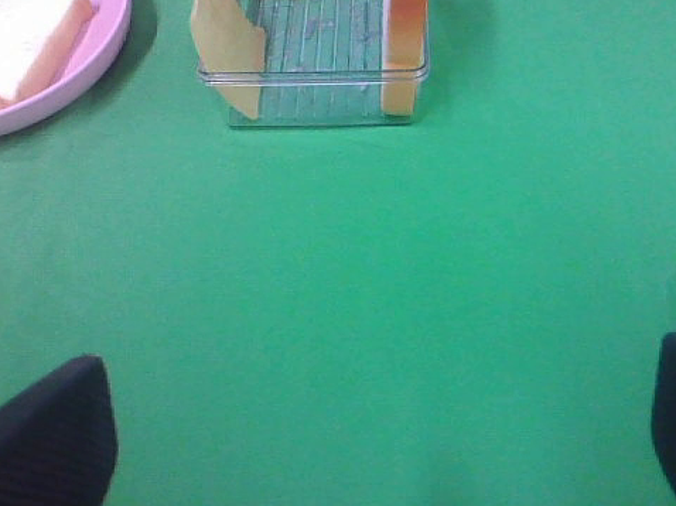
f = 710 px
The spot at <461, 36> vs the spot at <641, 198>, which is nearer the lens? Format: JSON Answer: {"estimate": "spot at <641, 198>"}
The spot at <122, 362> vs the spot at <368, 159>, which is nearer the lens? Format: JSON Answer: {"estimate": "spot at <122, 362>"}
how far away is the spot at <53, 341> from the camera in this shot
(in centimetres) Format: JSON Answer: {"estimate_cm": 36.3}
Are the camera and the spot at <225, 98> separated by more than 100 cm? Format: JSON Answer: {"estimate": false}
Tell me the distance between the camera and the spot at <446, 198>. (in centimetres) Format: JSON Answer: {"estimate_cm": 39.0}
